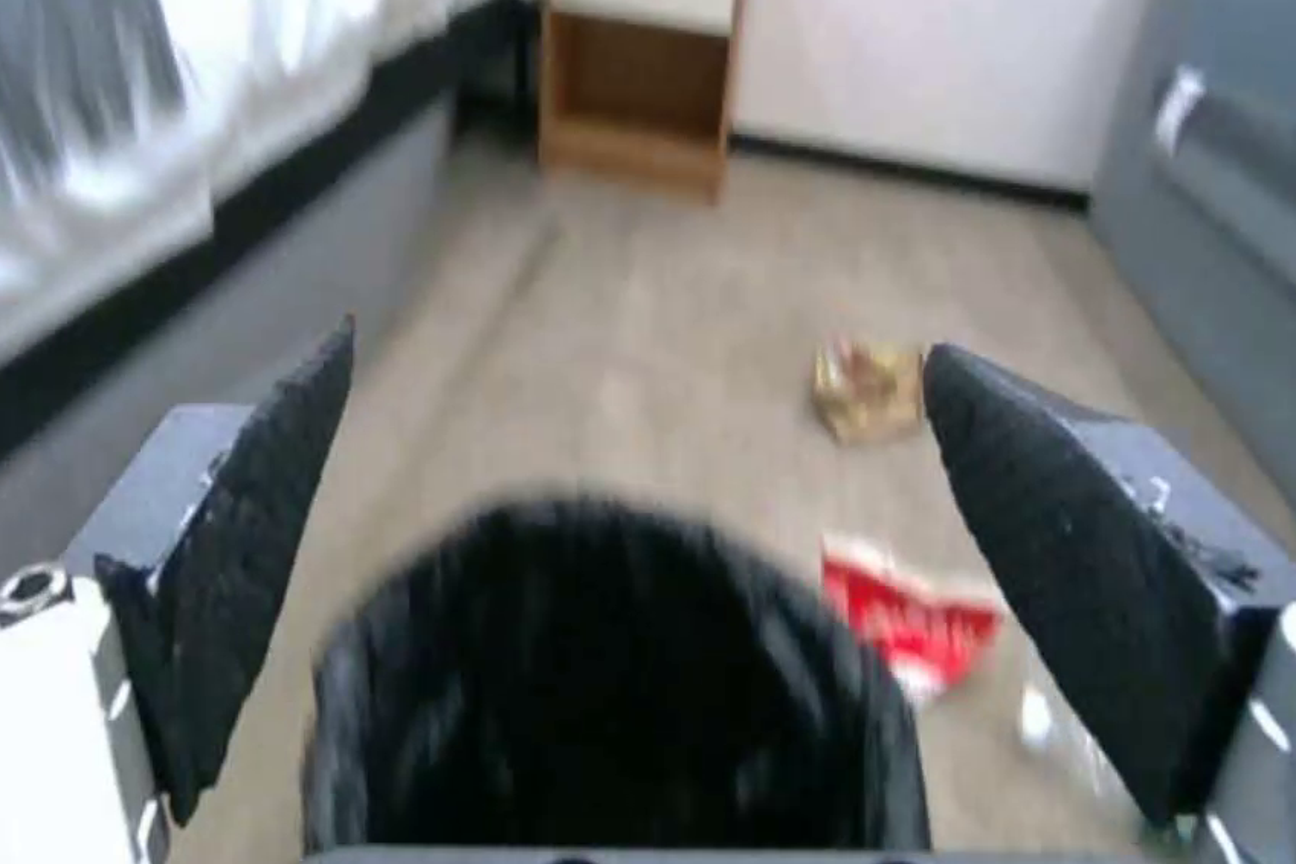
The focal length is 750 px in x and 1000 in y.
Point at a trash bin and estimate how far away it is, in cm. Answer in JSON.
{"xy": [588, 673], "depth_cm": 44.3}
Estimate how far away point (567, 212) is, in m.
1.489
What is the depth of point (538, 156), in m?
1.631
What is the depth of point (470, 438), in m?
0.937
